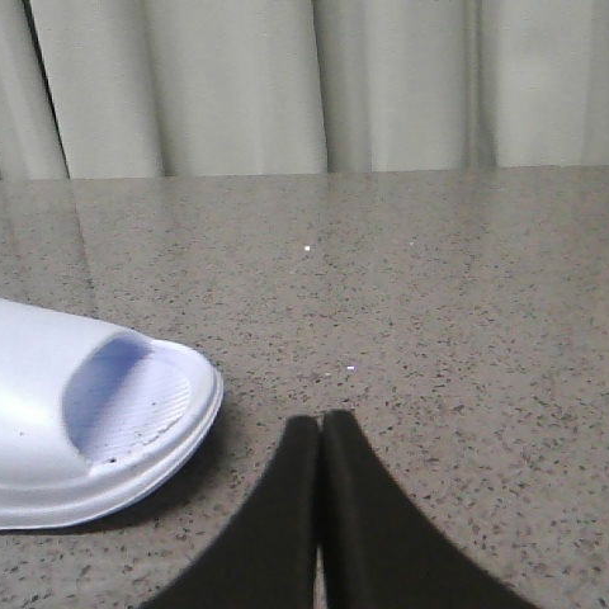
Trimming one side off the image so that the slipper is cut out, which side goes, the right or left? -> Left.
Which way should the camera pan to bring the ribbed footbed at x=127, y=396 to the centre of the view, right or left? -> Left.
